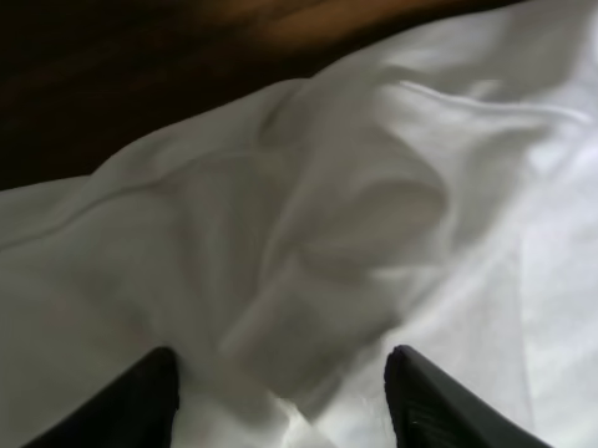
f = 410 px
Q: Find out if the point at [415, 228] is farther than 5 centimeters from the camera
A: yes
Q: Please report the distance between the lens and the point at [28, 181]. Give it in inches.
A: Depth: 4 inches.
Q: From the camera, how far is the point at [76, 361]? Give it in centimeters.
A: I'd say 10 centimeters.
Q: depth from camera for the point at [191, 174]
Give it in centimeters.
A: I'd say 10 centimeters.
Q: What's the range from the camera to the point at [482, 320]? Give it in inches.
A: Estimated at 5 inches.
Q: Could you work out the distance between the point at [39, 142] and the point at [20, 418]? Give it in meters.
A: Close to 0.07 meters.
